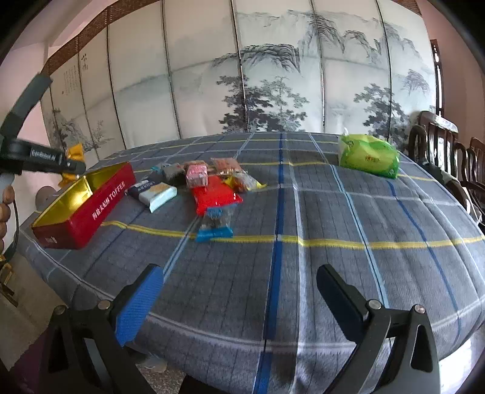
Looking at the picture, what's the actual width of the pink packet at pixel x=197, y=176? approx. 3.4 centimetres
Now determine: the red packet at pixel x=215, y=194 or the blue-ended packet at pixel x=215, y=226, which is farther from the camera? the red packet
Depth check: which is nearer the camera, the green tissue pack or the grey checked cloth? the grey checked cloth
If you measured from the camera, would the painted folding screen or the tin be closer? the tin
